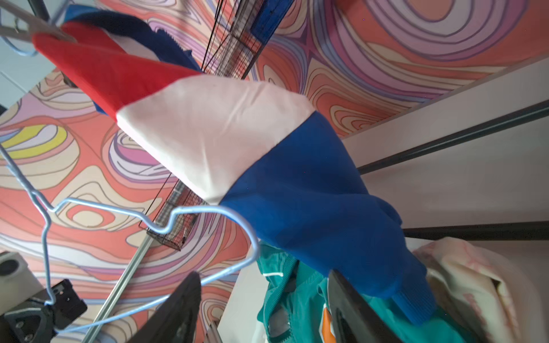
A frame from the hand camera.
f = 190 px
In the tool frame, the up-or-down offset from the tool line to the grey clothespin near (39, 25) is 11.6 cm up.
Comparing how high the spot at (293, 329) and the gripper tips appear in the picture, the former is lower.
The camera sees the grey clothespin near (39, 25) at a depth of 14.9 cm.
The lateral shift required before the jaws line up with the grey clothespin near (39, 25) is 17.8 cm left.
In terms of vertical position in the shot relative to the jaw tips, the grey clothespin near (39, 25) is further up.
